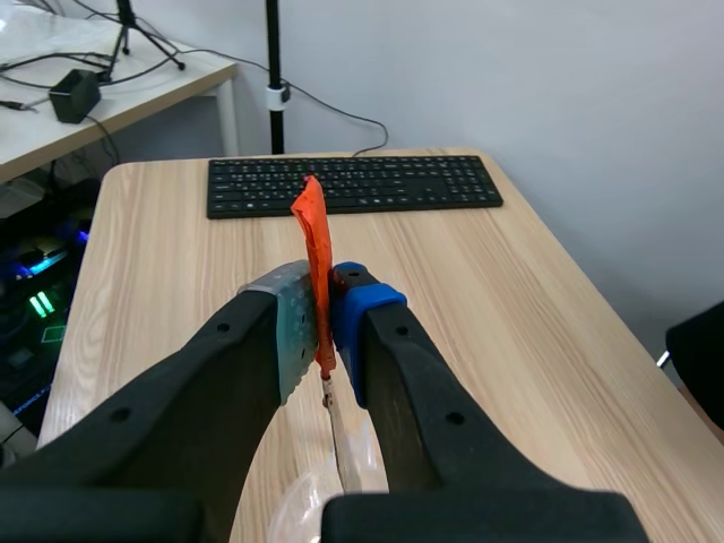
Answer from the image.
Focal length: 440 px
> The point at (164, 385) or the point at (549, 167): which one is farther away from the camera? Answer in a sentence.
Of the point at (164, 385) and the point at (549, 167), the more distant from the viewpoint is the point at (549, 167).
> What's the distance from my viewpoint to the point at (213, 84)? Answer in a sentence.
Looking through the camera, the point at (213, 84) is about 882 millimetres away.
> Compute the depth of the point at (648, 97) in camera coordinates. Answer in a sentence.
The depth at the point at (648, 97) is 610 millimetres.
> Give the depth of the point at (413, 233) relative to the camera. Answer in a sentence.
The point at (413, 233) lies at roughly 596 millimetres from the camera.
